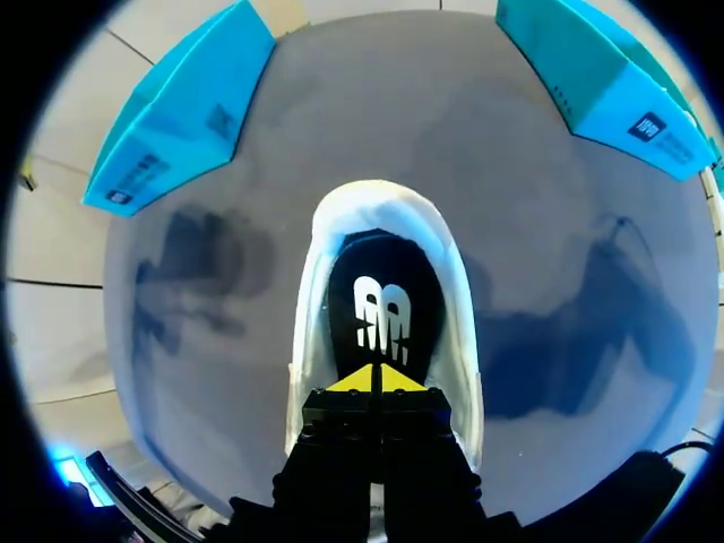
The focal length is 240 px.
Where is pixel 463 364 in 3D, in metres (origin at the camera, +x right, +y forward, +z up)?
(0.037, 0.094, -0.037)

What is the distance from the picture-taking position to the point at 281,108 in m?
0.224

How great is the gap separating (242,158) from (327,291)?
0.751 feet

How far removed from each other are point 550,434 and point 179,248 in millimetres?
494

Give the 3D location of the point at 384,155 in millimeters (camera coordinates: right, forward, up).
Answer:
(5, 198, 112)

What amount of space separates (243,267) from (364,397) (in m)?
0.197

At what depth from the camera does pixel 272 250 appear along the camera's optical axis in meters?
0.209

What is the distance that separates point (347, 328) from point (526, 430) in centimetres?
20.3

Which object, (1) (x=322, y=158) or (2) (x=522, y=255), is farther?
(1) (x=322, y=158)

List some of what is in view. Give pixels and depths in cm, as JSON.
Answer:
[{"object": "dark insole", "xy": [384, 296], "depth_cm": 11.6}]

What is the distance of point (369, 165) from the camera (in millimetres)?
200

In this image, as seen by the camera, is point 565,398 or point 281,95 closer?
point 565,398

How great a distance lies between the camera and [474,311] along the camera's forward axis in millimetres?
179

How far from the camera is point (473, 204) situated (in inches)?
7.24

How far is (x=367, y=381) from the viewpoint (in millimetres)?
93

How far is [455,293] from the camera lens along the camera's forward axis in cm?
9.7

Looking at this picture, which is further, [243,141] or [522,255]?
[243,141]

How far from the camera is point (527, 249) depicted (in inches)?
6.86
